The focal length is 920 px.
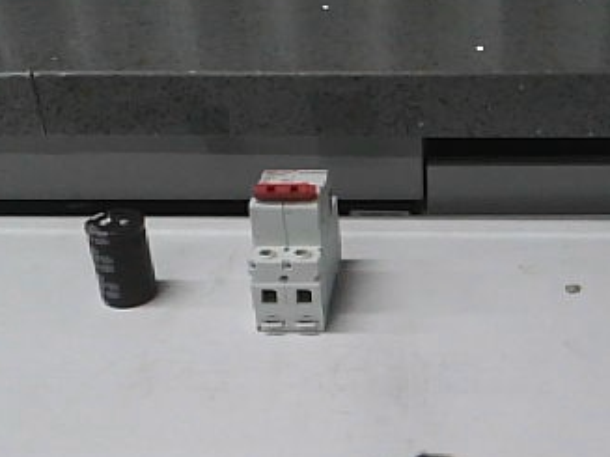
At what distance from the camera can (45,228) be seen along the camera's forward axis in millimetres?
610

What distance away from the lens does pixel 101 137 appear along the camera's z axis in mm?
591

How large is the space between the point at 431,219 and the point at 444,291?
0.298 feet

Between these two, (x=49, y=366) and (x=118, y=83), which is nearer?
(x=49, y=366)

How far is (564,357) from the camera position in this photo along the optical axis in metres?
0.431

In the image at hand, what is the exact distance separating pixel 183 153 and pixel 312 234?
158 mm

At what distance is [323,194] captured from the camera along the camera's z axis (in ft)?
1.528

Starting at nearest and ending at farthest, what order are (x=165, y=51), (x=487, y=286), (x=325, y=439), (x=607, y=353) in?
(x=325, y=439) → (x=607, y=353) → (x=487, y=286) → (x=165, y=51)

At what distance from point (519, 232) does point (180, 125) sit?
21.5 cm

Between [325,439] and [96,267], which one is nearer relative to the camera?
[325,439]

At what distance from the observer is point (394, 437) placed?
391mm

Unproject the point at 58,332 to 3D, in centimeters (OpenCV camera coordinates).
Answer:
(-12.7, 5.5, 49.3)

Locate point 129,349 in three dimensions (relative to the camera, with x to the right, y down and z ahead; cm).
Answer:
(-8.8, 6.1, 47.2)

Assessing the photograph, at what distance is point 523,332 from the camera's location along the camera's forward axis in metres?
0.454

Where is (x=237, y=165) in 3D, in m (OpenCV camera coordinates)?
(-0.042, -0.039, 0.588)

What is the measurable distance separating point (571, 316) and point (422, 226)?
0.437 ft

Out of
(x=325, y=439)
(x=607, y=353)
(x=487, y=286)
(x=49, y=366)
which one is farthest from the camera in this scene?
(x=487, y=286)

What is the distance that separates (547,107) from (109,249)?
0.256 metres

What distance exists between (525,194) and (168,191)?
228 mm

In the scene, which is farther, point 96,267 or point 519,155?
point 519,155

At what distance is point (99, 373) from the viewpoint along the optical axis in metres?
0.455

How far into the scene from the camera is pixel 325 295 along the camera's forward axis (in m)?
0.471

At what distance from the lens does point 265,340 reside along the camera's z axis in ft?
1.536
